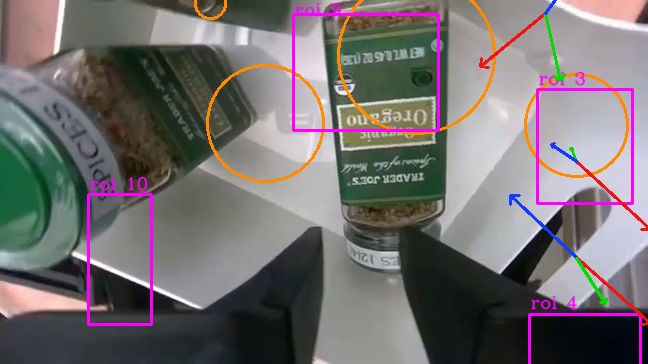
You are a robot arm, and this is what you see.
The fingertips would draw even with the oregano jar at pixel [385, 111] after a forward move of 2.1 cm.
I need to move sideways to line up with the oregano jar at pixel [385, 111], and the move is 1.1 cm right.
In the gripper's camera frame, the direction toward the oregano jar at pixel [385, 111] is up.
